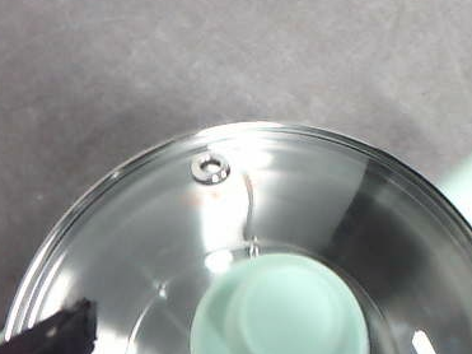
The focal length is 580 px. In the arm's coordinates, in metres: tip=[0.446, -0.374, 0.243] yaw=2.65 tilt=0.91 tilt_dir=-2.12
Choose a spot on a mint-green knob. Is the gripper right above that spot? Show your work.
Mint-green knob: pixel (281, 344)
Spot straight below the gripper: (295, 339)
Gap right in the picture ≈ -0.003 m
Gap up in the picture ≈ -0.001 m
Picture right, in the arm's axes = (cos(yaw), sin(yaw)) = (cos(2.65), sin(2.65)) = (-0.882, 0.472)
Picture up, in the arm's axes = (-sin(yaw), cos(yaw)) = (-0.472, -0.882)
Move = gap right · picture right + gap up · picture up = -0.003 · (-0.882, 0.472) + (-0.001) · (-0.472, -0.882) = (0.003, -0.001) m
Target = tip + move = (0.446, -0.374) + (0.003, -0.001) = (0.449, -0.375) m
Distance to move = √(0.003² + (-0.001)²) = 0.003 m
Lined up (within 0.02 m)? 0.003 < 0.02, so yes
